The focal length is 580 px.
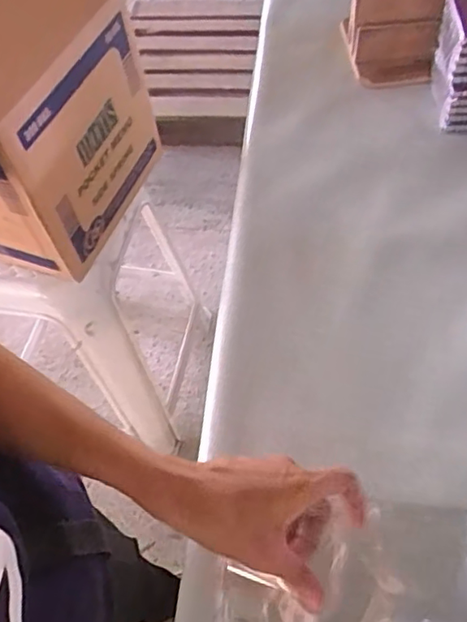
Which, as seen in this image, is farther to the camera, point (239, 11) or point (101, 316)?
point (239, 11)

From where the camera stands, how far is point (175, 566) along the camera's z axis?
45.03 inches

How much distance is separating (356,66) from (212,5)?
4.143 ft

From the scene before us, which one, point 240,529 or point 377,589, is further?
point 377,589

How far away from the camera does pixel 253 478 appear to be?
373mm

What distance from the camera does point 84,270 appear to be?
0.853 m

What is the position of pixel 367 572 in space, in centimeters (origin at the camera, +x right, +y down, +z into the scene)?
(9.6, 18.7, 40.9)

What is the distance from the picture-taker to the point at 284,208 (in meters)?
0.586

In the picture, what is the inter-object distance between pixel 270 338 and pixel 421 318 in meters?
0.134

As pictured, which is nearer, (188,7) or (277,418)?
(277,418)

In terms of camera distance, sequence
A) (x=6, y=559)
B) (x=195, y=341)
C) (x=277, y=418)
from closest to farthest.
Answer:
(x=6, y=559) → (x=277, y=418) → (x=195, y=341)

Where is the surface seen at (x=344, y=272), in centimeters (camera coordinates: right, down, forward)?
(10.6, -3.7, 54.0)

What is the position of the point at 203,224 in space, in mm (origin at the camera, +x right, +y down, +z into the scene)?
(-80, -234, 1551)

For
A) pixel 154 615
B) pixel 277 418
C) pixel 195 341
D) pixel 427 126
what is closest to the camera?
pixel 277 418

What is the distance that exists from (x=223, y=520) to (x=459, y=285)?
30.2 cm

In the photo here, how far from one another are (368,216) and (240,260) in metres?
0.134

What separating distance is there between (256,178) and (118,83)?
0.304m

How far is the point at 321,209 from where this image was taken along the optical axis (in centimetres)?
57.8

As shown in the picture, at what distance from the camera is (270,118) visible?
0.662m

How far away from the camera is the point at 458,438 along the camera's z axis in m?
0.447

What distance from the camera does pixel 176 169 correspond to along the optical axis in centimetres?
164.8

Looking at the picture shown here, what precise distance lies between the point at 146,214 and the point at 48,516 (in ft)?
2.778

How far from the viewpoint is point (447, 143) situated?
0.606 metres
